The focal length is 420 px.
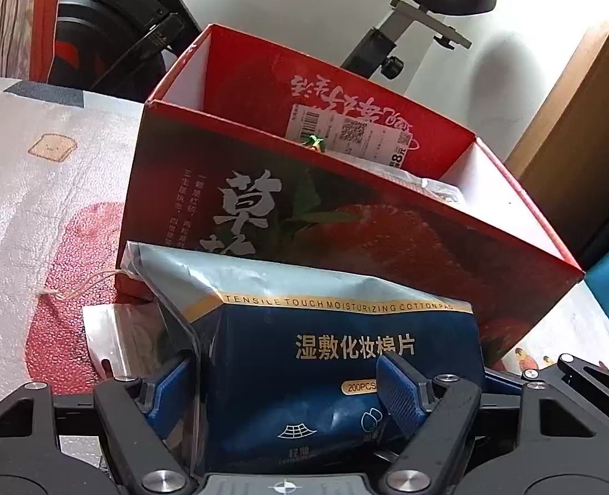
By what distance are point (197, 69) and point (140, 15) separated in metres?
0.549

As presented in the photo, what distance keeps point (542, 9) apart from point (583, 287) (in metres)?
0.574

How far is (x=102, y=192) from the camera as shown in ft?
1.004

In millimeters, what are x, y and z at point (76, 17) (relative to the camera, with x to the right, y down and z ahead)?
(-453, -471, 650)

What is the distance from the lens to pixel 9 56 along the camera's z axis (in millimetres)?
452

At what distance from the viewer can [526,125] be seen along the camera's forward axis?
2.270 ft

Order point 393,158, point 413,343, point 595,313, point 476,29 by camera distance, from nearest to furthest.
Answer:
point 413,343 → point 393,158 → point 595,313 → point 476,29

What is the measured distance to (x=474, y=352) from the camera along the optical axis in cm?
16.8

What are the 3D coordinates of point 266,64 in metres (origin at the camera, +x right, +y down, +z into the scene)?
(-0.034, -0.174, 0.365)

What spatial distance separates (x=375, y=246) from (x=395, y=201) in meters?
0.030

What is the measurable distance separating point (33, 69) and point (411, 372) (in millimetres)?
724

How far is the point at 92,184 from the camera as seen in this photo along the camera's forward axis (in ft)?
1.008

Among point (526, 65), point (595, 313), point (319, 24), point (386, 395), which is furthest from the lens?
point (319, 24)

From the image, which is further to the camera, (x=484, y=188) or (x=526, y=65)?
(x=526, y=65)

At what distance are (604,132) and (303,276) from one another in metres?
0.765

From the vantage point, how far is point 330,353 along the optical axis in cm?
14.1

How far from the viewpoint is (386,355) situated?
0.133 metres

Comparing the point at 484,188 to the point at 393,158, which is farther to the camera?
the point at 393,158

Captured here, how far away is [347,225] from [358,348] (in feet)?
0.271

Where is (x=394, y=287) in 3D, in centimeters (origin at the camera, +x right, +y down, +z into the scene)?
(3.7, 1.7, 16.9)

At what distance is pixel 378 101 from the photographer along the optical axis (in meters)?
0.394

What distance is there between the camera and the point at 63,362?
193 millimetres

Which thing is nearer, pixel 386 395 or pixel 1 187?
pixel 386 395
